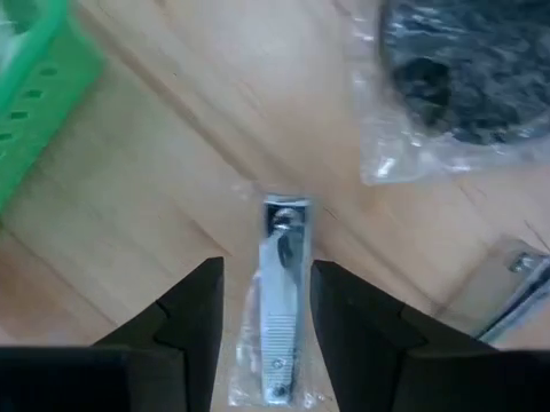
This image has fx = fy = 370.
Which direction in the picture, right or left, would the bagged black coil at (x=479, y=63) travel if it were pushed directly away from the gripper?
A) left
B) right
B) right

An arm moving in from the image's left side grabs the first object it reaches horizontally. Which is it, the silver nail clipper at (x=279, y=300) or the bagged black coil at (x=479, y=63)?
A) the silver nail clipper
B) the bagged black coil
A) the silver nail clipper

